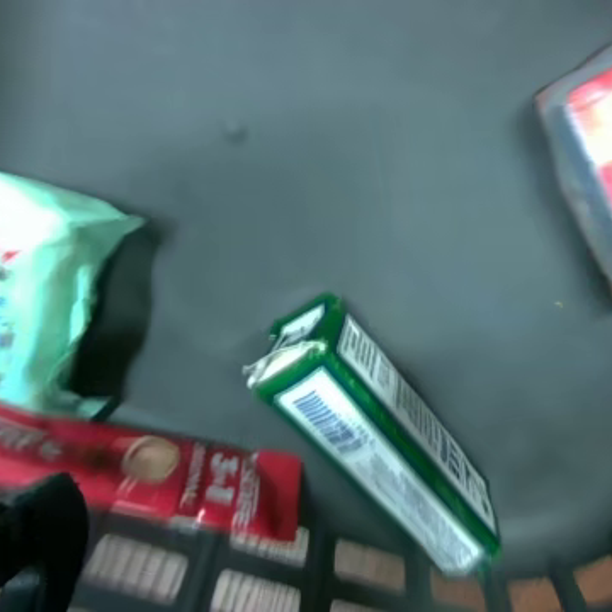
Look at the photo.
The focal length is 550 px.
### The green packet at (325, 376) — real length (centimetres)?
9.6 cm

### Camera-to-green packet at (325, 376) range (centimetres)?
14.6 cm

